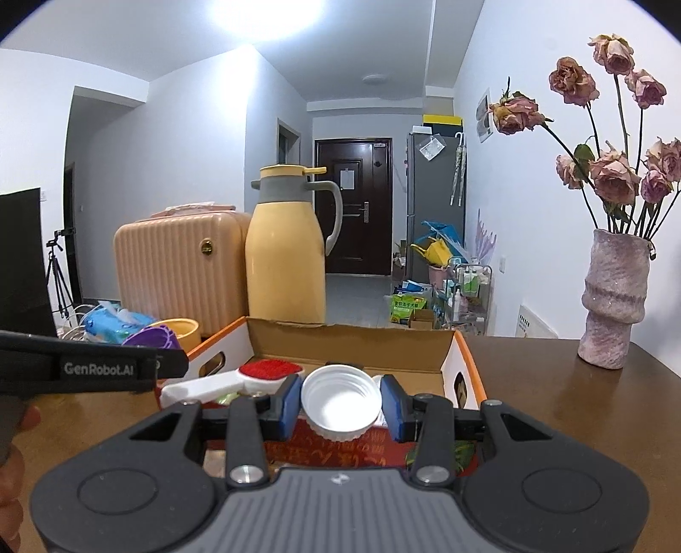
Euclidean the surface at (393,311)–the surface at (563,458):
2.74 m.
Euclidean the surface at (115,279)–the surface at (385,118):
4.33 m.
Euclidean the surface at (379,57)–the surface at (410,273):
2.39 m.
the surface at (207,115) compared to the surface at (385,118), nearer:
The surface at (207,115).
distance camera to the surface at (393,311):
2.76 m.
